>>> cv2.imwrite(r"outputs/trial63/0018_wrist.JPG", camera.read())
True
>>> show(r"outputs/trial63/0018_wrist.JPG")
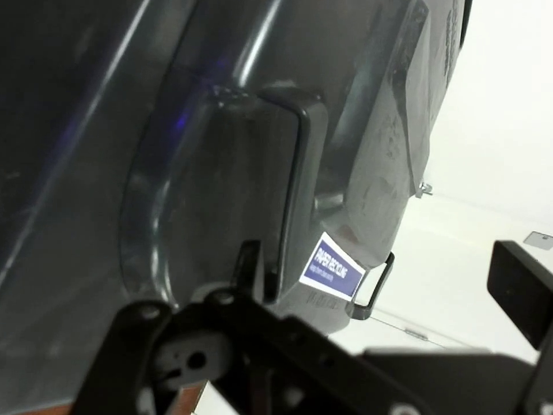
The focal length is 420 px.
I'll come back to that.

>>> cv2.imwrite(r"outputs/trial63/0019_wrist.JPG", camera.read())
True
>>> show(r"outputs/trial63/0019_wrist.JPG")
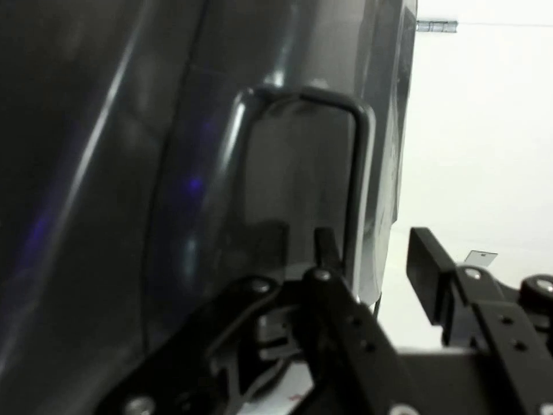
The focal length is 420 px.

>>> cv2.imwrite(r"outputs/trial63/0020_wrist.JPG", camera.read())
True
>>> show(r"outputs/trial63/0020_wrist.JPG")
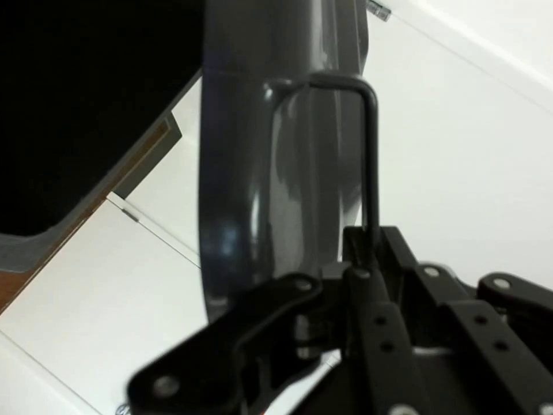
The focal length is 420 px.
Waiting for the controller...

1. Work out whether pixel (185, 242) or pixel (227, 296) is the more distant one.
pixel (185, 242)
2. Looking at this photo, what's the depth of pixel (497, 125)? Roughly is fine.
89 centimeters
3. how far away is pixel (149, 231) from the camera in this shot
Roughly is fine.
281 centimeters
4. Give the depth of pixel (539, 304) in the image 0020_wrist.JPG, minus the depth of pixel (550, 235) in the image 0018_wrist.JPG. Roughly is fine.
-178 centimeters
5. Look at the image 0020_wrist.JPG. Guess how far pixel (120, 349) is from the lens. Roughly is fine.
257 centimeters
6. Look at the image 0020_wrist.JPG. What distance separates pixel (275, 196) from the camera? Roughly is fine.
13 centimeters
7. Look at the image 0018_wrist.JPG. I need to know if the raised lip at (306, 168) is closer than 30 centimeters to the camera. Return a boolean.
true
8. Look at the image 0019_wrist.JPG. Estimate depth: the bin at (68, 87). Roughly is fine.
10 centimeters
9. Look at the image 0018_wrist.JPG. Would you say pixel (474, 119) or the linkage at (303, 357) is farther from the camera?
pixel (474, 119)
